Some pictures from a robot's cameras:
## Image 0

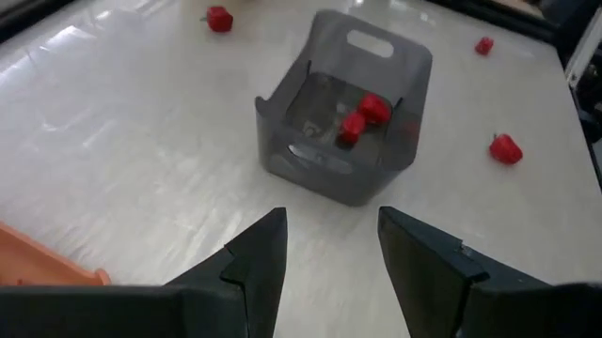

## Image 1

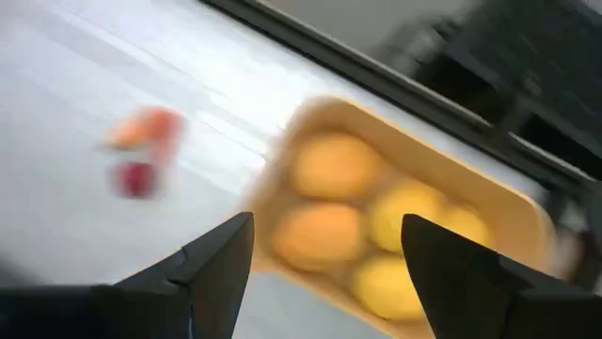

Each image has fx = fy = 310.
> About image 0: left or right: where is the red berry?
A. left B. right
B.
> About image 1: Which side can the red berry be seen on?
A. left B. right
A.
